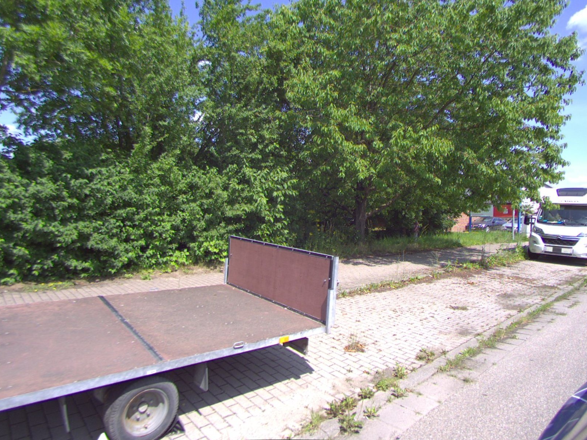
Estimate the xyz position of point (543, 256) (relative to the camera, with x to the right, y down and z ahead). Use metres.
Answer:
(9.66, 1.37, 14.15)

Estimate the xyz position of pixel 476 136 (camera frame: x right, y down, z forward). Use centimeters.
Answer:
(540, -239, 1080)

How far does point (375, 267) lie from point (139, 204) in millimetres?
5681

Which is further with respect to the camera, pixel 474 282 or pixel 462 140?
pixel 462 140

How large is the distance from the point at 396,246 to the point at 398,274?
586cm

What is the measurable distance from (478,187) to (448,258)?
90.7 inches

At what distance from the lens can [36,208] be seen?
5.82 meters

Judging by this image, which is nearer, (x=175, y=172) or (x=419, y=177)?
(x=175, y=172)

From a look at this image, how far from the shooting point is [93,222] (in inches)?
252

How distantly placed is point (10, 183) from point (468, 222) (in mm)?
33492

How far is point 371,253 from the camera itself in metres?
11.8

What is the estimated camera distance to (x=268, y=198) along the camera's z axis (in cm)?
932

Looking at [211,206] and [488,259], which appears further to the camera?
[488,259]

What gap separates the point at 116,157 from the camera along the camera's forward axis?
8.42m

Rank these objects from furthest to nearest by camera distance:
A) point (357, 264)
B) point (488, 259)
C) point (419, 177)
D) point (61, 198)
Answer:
point (488, 259) > point (419, 177) > point (357, 264) > point (61, 198)

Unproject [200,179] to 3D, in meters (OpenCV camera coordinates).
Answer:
(-2.43, -1.03, 9.54)

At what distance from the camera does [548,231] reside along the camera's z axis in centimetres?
1304

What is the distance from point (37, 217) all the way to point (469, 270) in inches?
388

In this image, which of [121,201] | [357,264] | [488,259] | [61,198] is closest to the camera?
[61,198]

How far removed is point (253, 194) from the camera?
8476 millimetres

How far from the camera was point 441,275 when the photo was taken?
8.89 meters

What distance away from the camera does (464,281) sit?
838 cm

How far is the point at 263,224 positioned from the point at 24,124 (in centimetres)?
776
